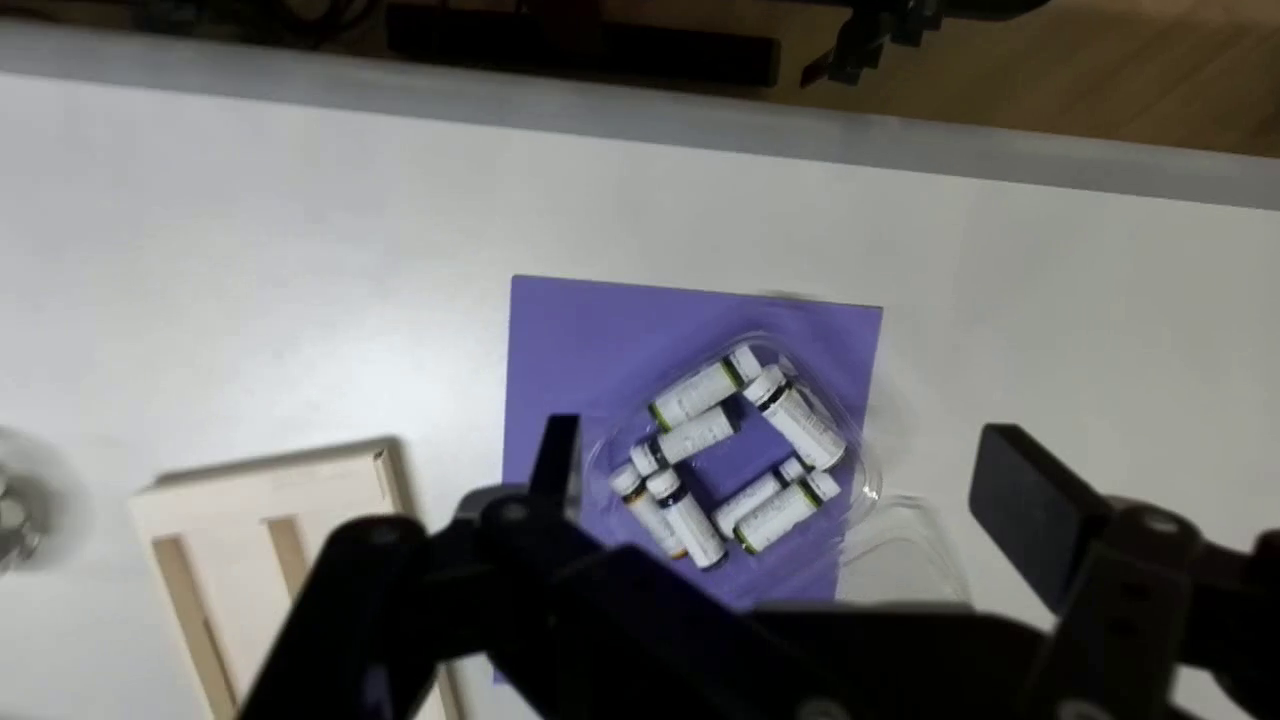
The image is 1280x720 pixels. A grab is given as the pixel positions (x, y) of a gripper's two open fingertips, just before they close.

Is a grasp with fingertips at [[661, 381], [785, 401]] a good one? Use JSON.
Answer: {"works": false, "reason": "finger_hits_object"}

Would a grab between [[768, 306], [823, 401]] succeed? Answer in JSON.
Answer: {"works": false, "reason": "finger_hits_object"}

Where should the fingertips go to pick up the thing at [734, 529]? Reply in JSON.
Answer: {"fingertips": [[661, 364], [726, 450]]}

